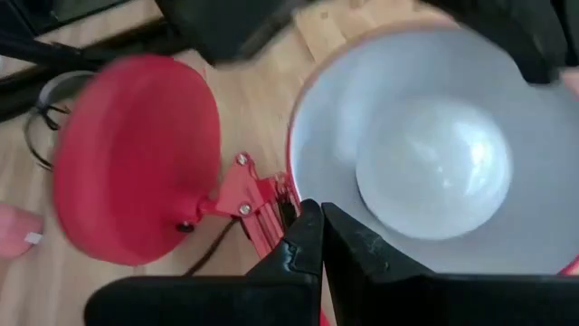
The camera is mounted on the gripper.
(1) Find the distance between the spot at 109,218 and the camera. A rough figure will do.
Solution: around 6 inches
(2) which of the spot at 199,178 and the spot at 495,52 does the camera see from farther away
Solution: the spot at 199,178
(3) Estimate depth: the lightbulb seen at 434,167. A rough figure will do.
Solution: around 5 inches
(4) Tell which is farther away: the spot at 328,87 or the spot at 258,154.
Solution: the spot at 258,154
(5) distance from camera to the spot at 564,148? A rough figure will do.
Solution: around 4 inches
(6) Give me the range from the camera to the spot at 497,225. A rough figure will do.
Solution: around 5 inches
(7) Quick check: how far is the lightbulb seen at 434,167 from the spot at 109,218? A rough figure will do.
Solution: around 7 inches
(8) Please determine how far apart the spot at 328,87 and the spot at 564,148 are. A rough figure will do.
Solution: around 4 inches
